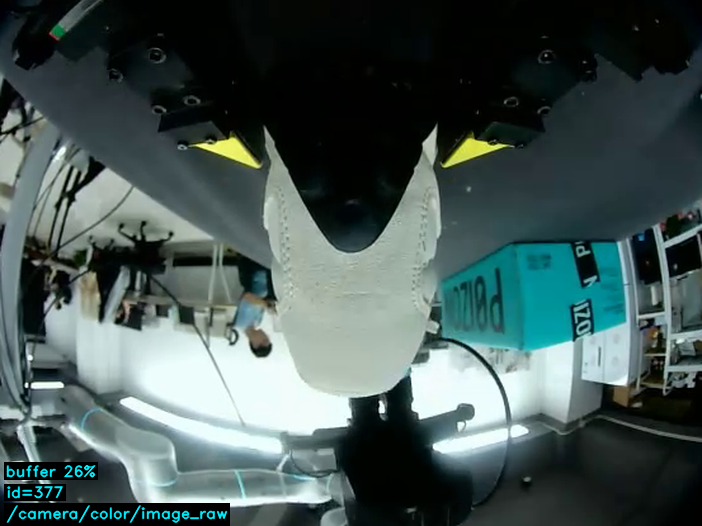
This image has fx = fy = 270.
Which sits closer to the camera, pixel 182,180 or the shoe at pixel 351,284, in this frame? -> the shoe at pixel 351,284
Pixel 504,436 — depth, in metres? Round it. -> roughly 2.3 metres
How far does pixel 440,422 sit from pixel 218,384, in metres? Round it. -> roughly 3.9 metres
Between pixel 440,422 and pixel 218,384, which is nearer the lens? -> pixel 440,422
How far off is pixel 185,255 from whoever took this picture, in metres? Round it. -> roughly 3.4 metres
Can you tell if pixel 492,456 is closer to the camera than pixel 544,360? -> yep
